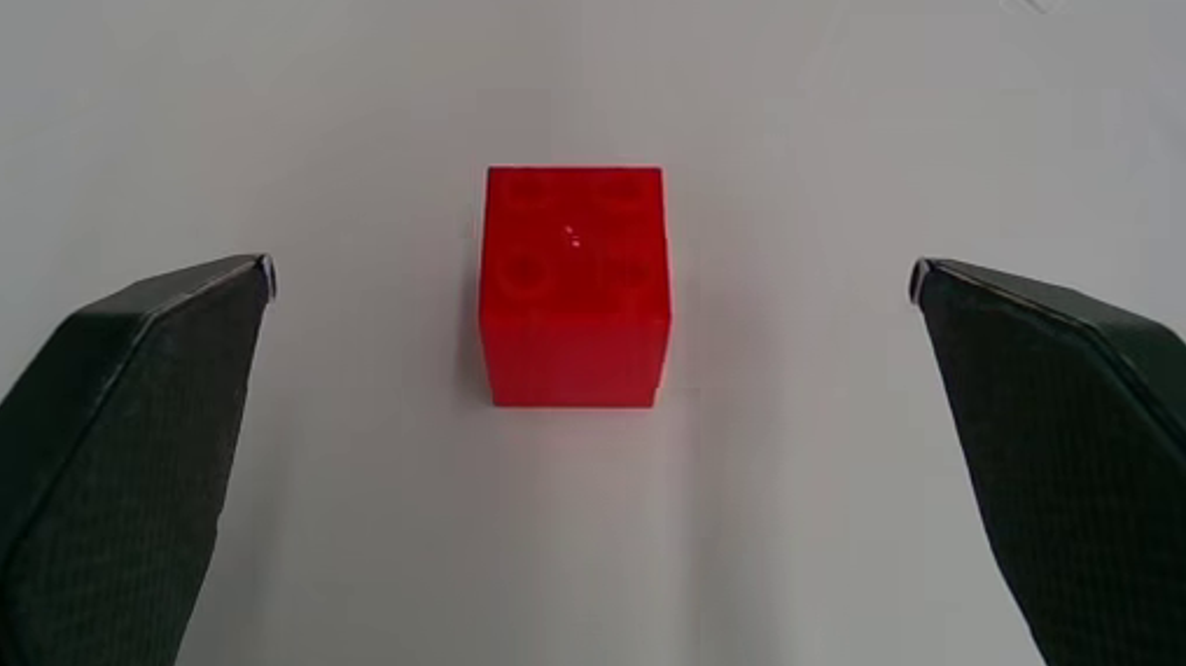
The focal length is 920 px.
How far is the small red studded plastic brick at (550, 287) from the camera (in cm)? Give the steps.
Real span ≈ 2.9 cm
Opposite edges: (479, 287), (668, 287)
Span in the image = 668 − 479 = 189 px
Distance from the camera = focal length × real span ÷ span in the image = 920 × 2.9 ÷ 189 = 14.1 cm
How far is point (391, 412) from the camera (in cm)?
17.0
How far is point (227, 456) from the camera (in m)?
0.090
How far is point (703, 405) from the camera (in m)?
0.170
